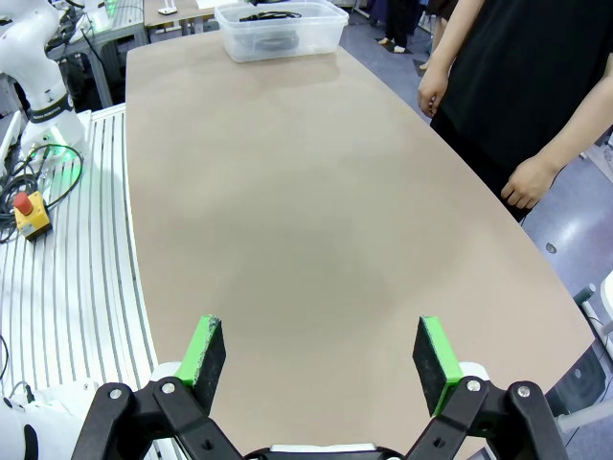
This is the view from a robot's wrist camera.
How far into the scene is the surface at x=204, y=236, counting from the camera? 47.0 centimeters
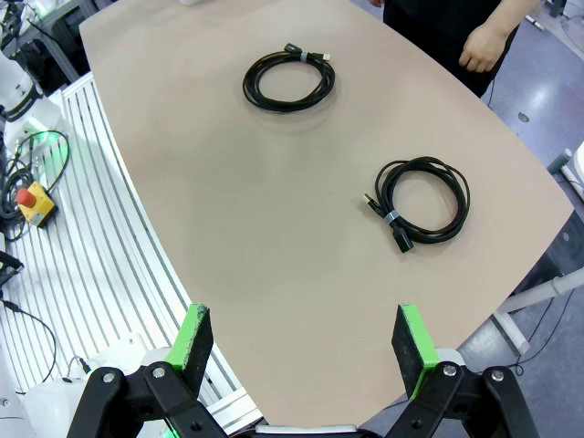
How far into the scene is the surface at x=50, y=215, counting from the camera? 64.3 centimeters
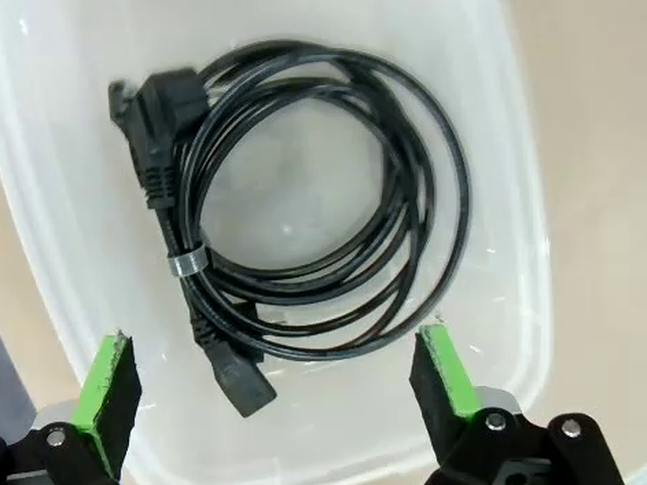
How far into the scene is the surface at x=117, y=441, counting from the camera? 10.9 centimeters
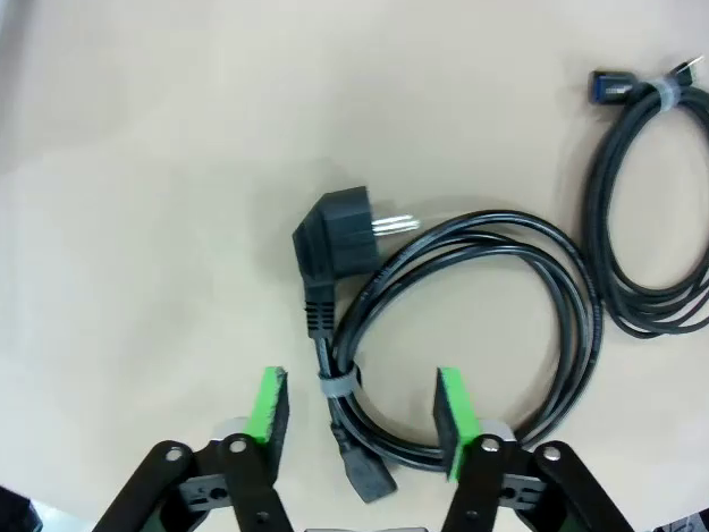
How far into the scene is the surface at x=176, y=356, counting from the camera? 21.0 centimeters
